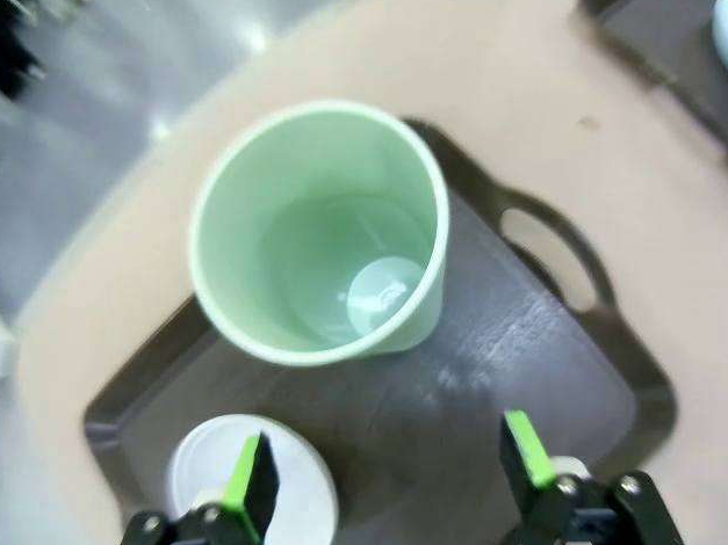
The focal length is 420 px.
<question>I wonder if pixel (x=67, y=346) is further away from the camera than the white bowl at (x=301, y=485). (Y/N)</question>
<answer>Y</answer>
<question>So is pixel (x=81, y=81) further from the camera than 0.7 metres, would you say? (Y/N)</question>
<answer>Y</answer>
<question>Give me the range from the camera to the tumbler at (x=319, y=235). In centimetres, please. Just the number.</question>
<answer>22.4</answer>
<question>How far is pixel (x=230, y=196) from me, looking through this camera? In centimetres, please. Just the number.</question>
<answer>15.2</answer>
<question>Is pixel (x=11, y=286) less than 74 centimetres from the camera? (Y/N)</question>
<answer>N</answer>
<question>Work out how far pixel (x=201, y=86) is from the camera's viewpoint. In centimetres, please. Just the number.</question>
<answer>134.8</answer>
